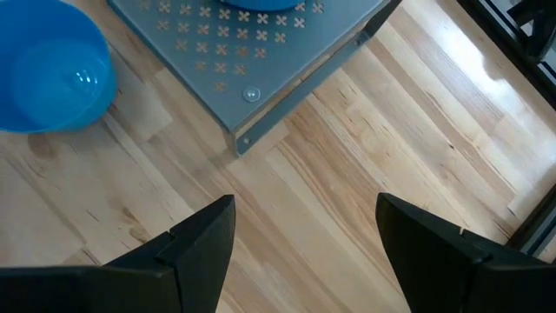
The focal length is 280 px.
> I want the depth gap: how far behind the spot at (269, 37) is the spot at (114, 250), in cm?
Around 9.9 centimetres deeper.
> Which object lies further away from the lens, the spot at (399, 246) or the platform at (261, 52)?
The platform at (261, 52) is further.
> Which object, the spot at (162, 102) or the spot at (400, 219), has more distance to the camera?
That would be the spot at (162, 102).
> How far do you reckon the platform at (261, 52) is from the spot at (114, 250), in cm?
They're about 23.4 centimetres apart.
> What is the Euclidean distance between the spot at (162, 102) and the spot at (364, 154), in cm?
It's about 22.3 centimetres.
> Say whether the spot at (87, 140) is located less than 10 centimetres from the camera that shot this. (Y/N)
N
